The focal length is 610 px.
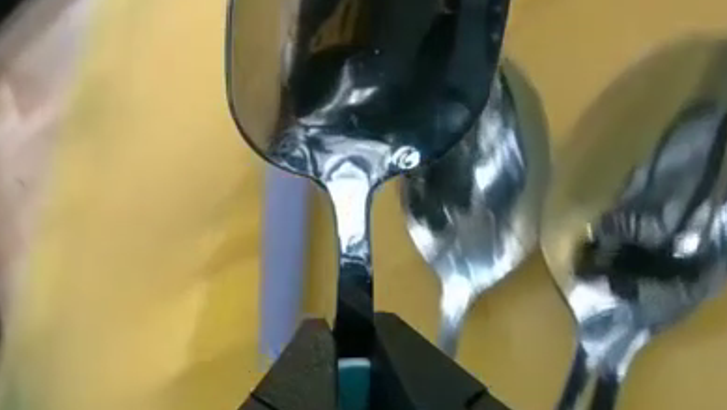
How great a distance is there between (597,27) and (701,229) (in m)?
0.056

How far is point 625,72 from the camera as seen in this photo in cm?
15.1

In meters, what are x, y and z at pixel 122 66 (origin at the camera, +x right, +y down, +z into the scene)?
(-0.093, -0.054, 0.227)

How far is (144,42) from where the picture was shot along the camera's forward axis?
222mm

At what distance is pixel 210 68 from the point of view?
20.7 cm

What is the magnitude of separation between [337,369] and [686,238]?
0.284 feet

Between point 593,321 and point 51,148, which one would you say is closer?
point 593,321

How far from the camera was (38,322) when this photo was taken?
23.7cm

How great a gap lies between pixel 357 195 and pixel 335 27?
0.029m

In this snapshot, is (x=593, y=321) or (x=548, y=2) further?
(x=548, y=2)

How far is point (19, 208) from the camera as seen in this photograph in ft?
0.813

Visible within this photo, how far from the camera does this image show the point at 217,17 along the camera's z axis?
0.682ft

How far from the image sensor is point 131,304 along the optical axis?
0.704 ft

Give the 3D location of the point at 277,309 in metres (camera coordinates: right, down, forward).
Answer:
(-0.026, 0.032, 0.180)

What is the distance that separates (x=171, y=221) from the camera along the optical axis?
210mm

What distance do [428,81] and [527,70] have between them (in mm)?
64

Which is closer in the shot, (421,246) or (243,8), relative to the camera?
(243,8)
